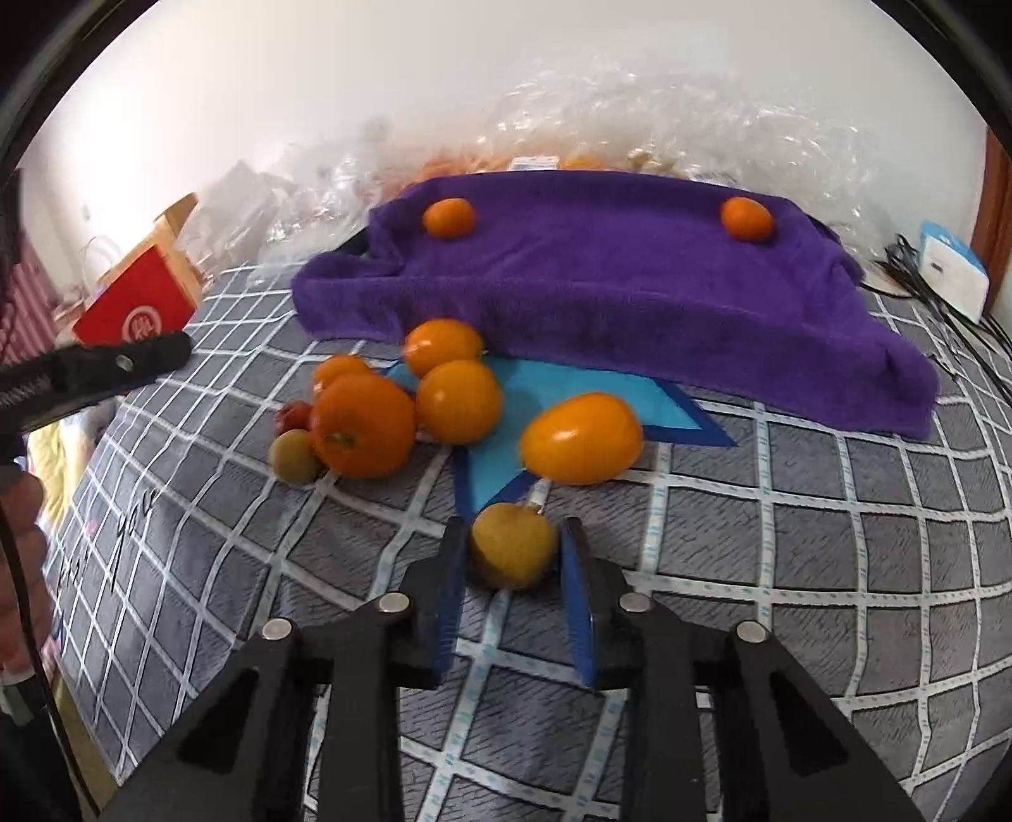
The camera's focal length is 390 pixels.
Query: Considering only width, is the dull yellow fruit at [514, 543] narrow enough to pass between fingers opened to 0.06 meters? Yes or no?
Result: yes
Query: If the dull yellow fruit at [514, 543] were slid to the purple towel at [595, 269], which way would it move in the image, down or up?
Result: up
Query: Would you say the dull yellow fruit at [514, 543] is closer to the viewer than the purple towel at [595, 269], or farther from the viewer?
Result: closer
